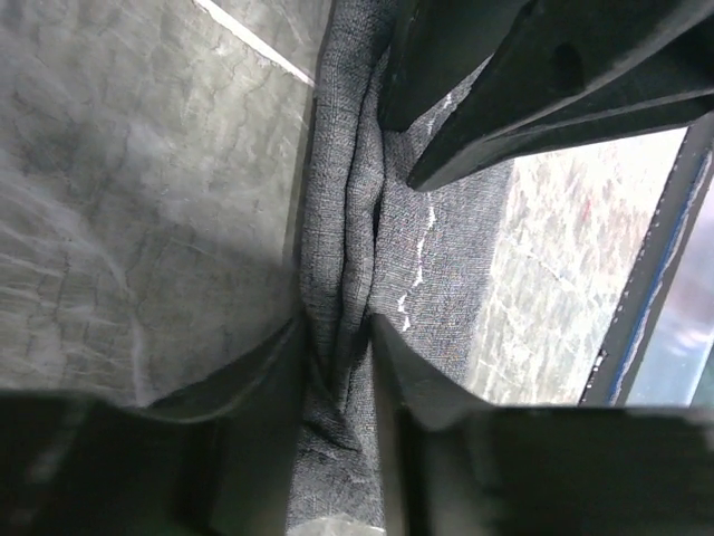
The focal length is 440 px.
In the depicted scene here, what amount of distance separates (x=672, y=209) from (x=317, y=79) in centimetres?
40.3

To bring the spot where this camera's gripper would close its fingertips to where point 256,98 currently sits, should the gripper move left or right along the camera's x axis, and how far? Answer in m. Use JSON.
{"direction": "left", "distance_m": 0.022}

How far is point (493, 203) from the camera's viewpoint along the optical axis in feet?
0.57

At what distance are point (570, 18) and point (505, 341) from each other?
217 mm

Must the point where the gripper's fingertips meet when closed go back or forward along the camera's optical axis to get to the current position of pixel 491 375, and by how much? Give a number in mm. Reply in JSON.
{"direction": "forward", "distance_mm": 106}

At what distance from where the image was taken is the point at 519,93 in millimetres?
80

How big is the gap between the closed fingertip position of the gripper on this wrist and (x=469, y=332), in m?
0.06

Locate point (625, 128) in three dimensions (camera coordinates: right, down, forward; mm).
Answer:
(70, -37, 112)

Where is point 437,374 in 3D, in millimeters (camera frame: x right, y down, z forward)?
(17, 22, 92)

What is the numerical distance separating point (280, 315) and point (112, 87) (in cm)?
8.1

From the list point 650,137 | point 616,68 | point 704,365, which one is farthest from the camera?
point 704,365

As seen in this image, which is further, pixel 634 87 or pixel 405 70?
pixel 405 70

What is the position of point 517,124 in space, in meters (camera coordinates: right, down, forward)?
(0.032, -0.029, 0.086)

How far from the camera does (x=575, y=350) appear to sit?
33.2 cm

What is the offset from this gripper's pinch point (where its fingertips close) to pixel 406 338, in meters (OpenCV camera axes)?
(0.025, 0.008, 0.014)

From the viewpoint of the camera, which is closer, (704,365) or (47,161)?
(47,161)

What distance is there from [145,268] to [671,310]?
1.810 ft

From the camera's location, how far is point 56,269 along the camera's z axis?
4.02 inches

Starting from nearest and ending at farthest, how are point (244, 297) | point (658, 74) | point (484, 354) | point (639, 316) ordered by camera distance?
1. point (658, 74)
2. point (244, 297)
3. point (484, 354)
4. point (639, 316)

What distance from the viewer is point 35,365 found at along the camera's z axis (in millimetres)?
104

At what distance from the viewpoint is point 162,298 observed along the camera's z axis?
4.73 inches

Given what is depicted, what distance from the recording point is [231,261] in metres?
0.13

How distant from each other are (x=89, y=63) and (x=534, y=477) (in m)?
0.12

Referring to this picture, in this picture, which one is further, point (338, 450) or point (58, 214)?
point (338, 450)

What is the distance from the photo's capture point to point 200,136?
116 millimetres

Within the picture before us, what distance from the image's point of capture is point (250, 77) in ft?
0.40

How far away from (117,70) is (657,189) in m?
0.41
